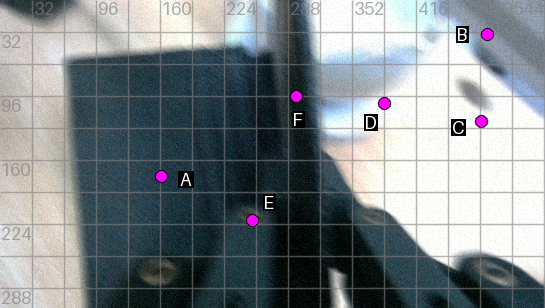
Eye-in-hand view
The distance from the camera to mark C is 33 centimeters.
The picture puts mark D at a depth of 26 centimeters.
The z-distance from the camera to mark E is 7 centimeters.
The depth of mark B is 111 centimeters.
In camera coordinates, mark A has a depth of 11 centimeters.
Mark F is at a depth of 7 centimeters.
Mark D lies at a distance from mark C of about 16 centimeters.
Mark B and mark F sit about 142 centimeters from each other.
